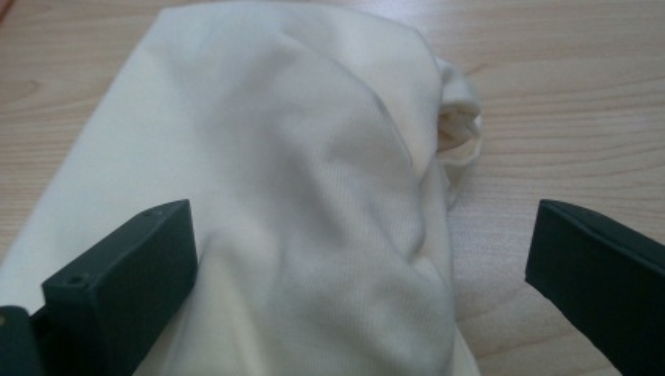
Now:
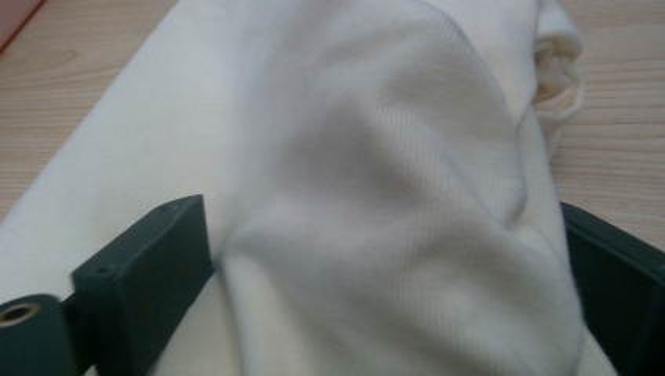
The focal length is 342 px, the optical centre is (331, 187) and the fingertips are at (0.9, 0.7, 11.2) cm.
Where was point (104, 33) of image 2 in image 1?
[64, 62]
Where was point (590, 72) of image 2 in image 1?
[499, 105]
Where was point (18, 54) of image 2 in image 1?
out of view
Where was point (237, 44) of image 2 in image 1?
[194, 75]
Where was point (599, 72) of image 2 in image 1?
[506, 105]
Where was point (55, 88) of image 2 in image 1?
[21, 122]
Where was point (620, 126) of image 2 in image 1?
[518, 156]
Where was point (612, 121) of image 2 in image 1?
[512, 151]
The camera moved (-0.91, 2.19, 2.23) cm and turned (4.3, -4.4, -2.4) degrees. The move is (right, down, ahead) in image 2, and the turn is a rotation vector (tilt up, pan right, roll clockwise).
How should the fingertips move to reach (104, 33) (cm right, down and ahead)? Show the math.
Same point in image 1: (64, 62)
Lens distortion: small
Without the rotation = (64, 62) rotated by (-4.3, 4.4, 2.4) degrees = (114, 86)
Parallax in y = 86 - 33 = 53 px
Pixels from centre = 86 - 187 = -101 px
Depth = (focal length × move down - pixels from centre × move ahead) / parallax = (342 × 2.19 - (-101) × 2.23) / 53 = (748.98 - (-225.23)) / 53 = 974.21 / 53 = 18.4 cm
Right of the camera ≈ -12.4 cm
Down from the camera ≈ -8.4 cm
Offset = (right, down, depth) - fingertips = (-12.4, -8.4, 18.4) - (0.9, 0.7, 11.2) = (-13.3, -9.1, 7.2) cm
Would the fingertips close on that exact spot? no
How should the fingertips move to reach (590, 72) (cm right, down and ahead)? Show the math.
Same point in image 1: (499, 105)
Lens distortion: small
Without the rotation = (499, 105) rotated by (-4.3, 4.4, 2.4) degrees = (533, 137)
Parallax in y = 137 - 72 = 65 px
Pixels from centre = 137 - 187 = -50 px
Depth = (focal length × move down - pixels from centre × move ahead) / parallax = (342 × 2.19 - (-50) × 2.23) / 65 = (748.98 - (-111.5)) / 65 = 860.48 / 65 = 13.2 cm
Right of the camera = (x - centre x) × depth / focal length = (590 - 331) × 13.2 / 342 = 10.0 cm
Down from the camera = (y - centre y) × depth / focal length = (72 - 187) × 13.2 / 342 = -4.4 cm
Offset = (right, down, depth) - fingertips = (10.0, -4.4, 13.2) - (0.9, 0.7, 11.2) = (9.1, -5.1, 2.0) cm
Would the fingertips close on that exact spot? no
